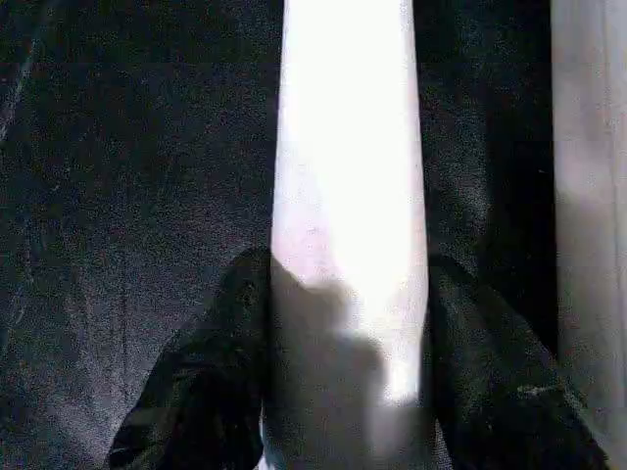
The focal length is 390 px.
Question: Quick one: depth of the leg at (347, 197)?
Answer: Around 85 mm

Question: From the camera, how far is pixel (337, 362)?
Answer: Around 78 mm

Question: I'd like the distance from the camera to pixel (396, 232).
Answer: Around 84 mm

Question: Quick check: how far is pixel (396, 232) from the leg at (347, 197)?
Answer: Around 13 mm

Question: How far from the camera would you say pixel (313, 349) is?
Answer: Around 80 mm

